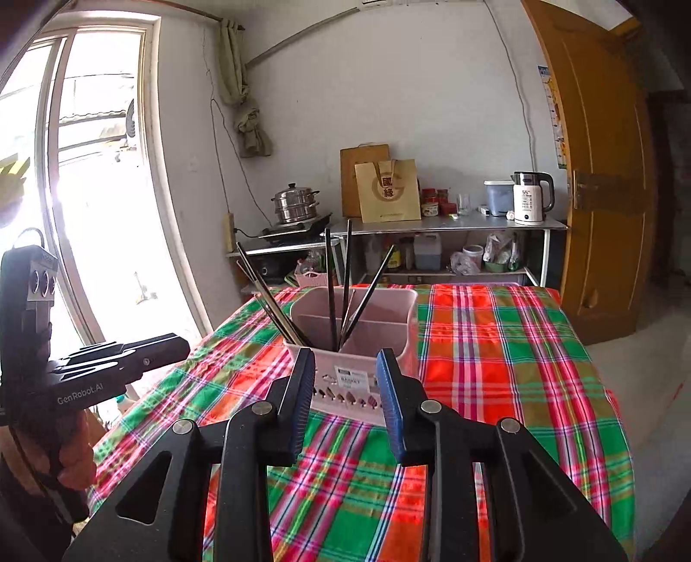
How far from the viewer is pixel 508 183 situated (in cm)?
106.4

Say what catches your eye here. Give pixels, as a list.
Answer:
- window (87, 172)

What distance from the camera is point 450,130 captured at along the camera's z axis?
124.7cm

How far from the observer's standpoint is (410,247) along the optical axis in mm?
1512

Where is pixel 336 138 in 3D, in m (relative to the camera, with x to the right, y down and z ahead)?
(-0.043, -0.950, 1.482)

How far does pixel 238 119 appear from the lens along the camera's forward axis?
1.41 m

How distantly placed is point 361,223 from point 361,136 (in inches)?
23.18

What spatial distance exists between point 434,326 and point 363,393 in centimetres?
23.5

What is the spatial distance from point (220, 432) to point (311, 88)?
1.88 m

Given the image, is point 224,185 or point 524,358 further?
point 224,185

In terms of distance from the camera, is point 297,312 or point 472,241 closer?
point 297,312

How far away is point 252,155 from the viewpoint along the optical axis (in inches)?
63.24

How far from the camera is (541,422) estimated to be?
224 millimetres

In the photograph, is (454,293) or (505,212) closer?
(454,293)

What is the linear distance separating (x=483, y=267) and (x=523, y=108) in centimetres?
103.8

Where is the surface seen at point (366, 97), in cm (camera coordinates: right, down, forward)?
(14.0, -117.3, 130.8)

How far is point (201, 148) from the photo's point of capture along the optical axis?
3.982 feet

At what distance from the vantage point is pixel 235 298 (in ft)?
5.24
